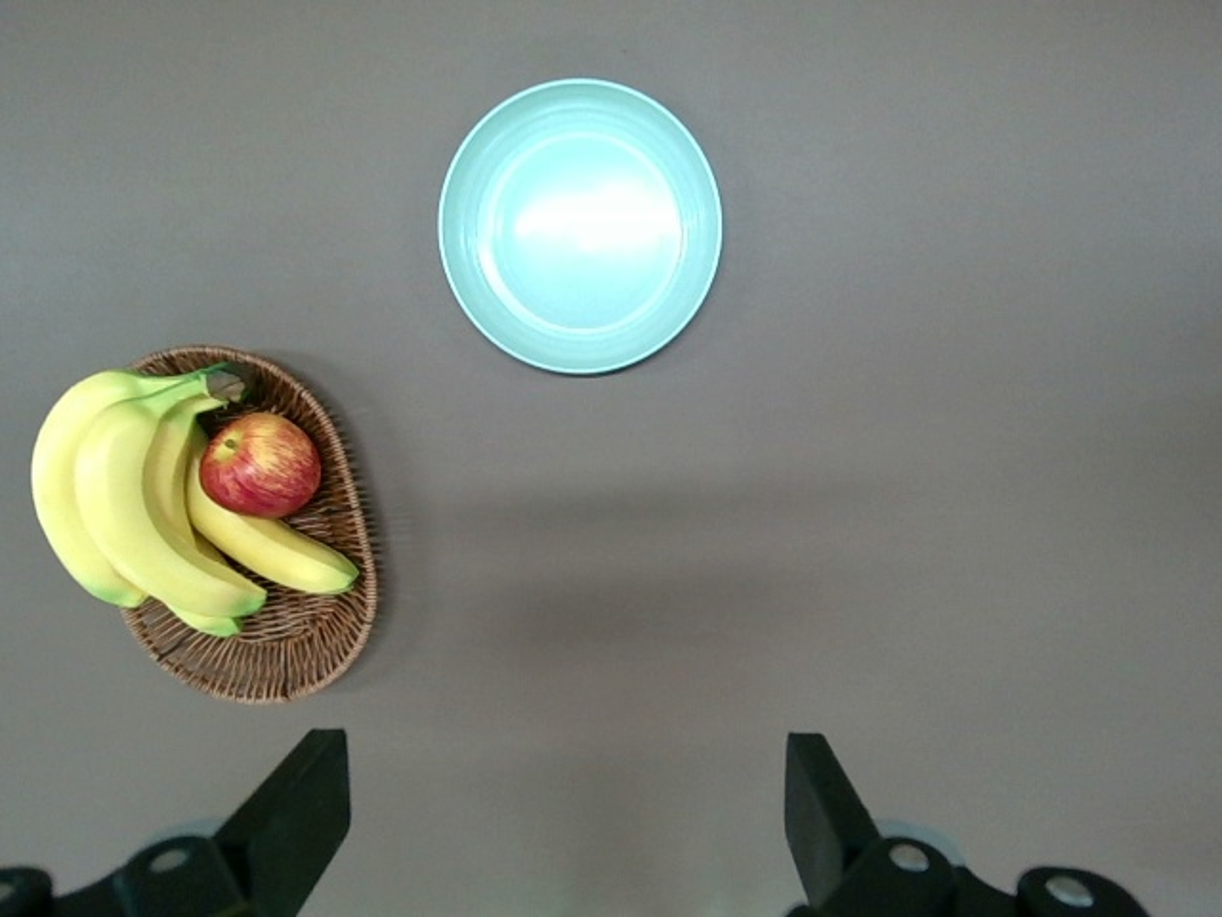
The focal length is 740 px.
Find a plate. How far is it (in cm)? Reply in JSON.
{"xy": [583, 224], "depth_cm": 52.8}
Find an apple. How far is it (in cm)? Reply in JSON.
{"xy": [262, 465], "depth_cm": 51.2}
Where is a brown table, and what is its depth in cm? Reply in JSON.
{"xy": [915, 476], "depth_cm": 56.1}
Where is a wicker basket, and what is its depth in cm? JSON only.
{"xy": [285, 631], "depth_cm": 58.4}
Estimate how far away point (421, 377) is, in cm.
55.6
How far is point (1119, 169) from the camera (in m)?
0.518
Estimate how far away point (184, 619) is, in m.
0.528
